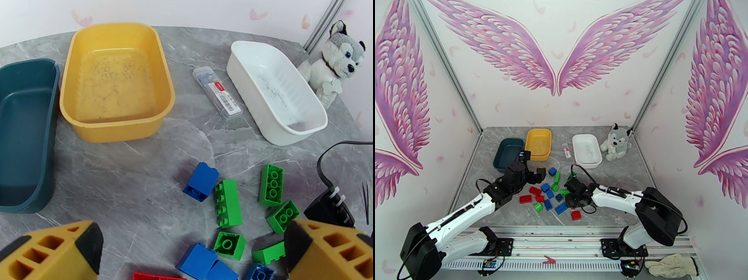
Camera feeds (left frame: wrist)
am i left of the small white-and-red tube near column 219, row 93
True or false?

true

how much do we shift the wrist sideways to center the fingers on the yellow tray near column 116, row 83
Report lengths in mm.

left 140 mm

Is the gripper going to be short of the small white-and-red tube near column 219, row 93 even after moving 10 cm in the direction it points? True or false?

true

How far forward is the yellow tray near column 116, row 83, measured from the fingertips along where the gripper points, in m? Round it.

0.30 m

